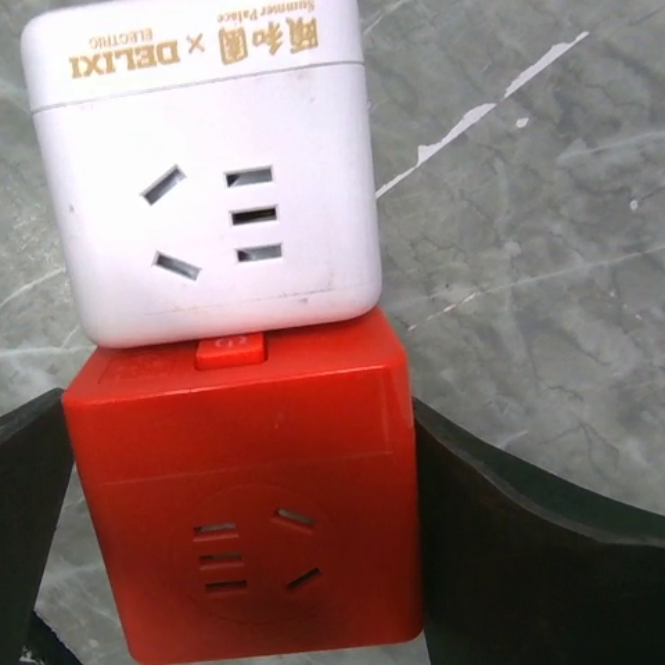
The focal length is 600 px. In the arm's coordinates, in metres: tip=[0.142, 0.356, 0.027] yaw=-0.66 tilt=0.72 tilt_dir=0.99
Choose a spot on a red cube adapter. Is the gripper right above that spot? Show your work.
Red cube adapter: pixel (243, 432)
Going straight down, the gripper lands at: (228, 405)
Offset right in the image ≈ 0.008 m
Offset up in the image ≈ 0.010 m (as if seen from straight overhead; perspective puts the point's pixel below the landing spot)
Image right, in the arm's axes = (cos(yaw), sin(yaw)) = (cos(-0.66), sin(-0.66)) = (0.790, -0.613)
Image up, in the arm's axes = (-sin(yaw), cos(yaw)) = (0.613, 0.790)
Move = offset right × image right + offset up × image up = 0.008 × (0.790, -0.613) + 0.010 × (0.613, 0.790) = (0.012, 0.003) m
Target = tip + move = (0.142, 0.356) + (0.012, 0.003) = (0.154, 0.359) m
Length of the move = √(0.012² + 0.003²) = 0.012 m
Lined up (within 0.02 m)? 0.012 < 0.02, so yes
